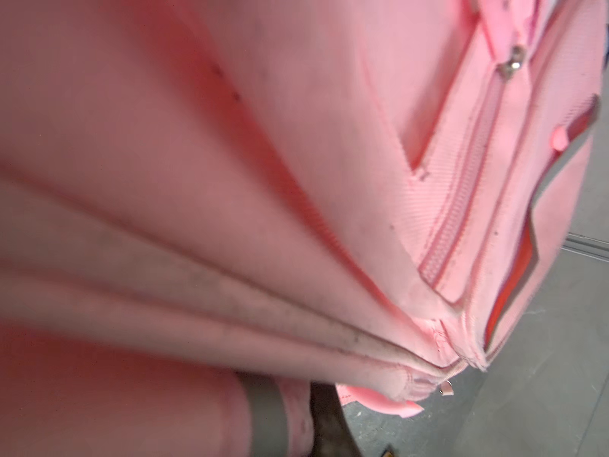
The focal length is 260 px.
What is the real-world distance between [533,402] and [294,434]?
884mm

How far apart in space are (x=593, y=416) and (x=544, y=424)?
0.094 m

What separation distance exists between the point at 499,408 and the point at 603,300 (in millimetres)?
369

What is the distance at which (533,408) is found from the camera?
641 mm

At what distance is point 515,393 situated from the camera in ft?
2.199

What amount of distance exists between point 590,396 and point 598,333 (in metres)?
0.142

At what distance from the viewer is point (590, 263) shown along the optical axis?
70.7 cm

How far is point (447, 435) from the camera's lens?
22.54 inches

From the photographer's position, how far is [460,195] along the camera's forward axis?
95mm

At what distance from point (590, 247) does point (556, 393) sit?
0.375 m

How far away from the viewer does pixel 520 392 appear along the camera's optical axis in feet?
2.186

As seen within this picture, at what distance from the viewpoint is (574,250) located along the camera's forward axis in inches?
28.96

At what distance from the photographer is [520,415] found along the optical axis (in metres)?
0.648

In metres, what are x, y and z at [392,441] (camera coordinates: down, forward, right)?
(0.277, 0.367, 0.122)

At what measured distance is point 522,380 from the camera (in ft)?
2.211

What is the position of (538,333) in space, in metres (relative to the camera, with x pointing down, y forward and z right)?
(0.264, 0.700, 0.630)

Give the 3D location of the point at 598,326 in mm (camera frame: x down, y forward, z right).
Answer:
(227, 647, 731)
